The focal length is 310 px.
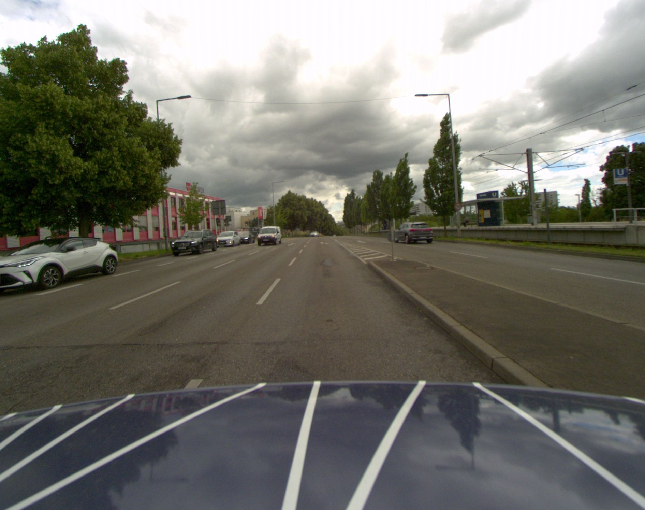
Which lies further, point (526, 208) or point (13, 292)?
point (526, 208)

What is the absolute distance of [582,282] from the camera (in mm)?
8078

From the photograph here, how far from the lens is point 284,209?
2959 inches

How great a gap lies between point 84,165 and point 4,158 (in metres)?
3.33

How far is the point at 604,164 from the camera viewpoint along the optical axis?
136 feet

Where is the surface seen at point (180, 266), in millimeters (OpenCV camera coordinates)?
(-6510, 495, 14283)

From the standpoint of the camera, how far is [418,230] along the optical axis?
2081cm

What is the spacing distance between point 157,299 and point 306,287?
3663 mm

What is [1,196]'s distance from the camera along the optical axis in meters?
14.4

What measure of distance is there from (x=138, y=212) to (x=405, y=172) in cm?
2777

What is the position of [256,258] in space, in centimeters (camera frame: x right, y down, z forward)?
(-350, 16, 1651)

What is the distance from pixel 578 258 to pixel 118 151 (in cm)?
2033

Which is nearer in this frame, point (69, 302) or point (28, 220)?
point (69, 302)

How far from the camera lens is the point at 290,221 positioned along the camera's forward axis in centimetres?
7390

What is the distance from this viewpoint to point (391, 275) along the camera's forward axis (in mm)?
9024

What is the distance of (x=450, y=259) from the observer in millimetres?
13321

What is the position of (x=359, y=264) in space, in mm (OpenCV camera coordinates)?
(1483, 329, 12729)

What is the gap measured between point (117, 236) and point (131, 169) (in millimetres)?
23617

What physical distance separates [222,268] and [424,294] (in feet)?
28.8

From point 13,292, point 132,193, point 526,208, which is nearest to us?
point 13,292

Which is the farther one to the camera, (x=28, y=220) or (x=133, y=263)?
(x=133, y=263)

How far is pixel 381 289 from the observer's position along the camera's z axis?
798 cm

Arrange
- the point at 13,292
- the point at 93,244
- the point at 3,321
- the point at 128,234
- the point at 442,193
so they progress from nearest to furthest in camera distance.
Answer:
1. the point at 3,321
2. the point at 13,292
3. the point at 93,244
4. the point at 442,193
5. the point at 128,234
